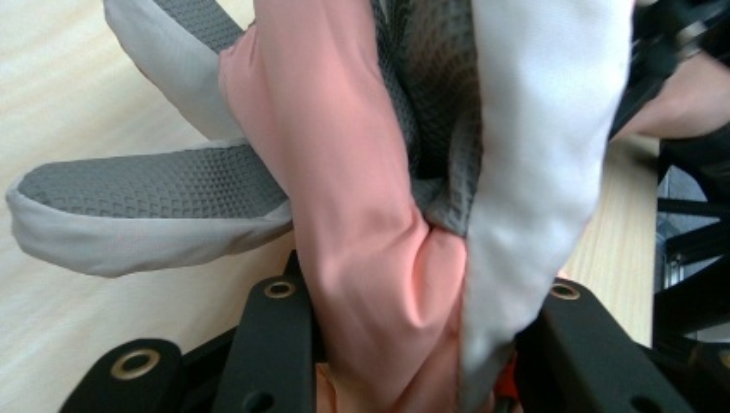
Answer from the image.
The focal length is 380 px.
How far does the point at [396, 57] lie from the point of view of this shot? Around 0.072 meters
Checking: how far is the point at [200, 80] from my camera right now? Around 0.089 meters
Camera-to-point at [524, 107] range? Around 0.053 meters
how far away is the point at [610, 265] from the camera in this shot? Around 0.252 meters
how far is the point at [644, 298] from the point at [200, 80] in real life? Around 0.296 meters
